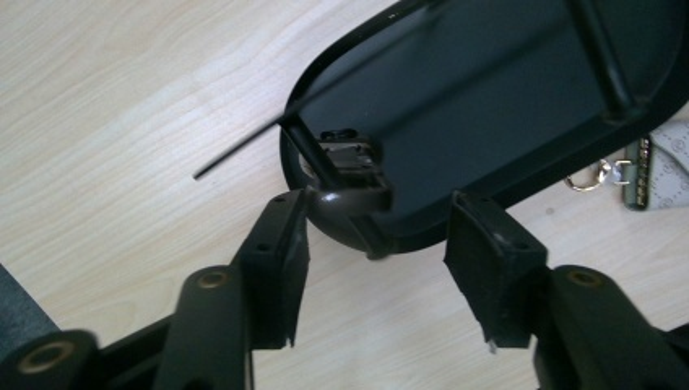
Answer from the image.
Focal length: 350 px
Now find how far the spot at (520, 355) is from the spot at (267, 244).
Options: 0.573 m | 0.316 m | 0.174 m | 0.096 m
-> 0.316 m
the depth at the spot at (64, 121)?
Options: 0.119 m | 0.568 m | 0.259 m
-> 0.259 m
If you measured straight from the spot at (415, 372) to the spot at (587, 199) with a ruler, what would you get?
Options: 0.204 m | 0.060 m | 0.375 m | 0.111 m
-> 0.204 m
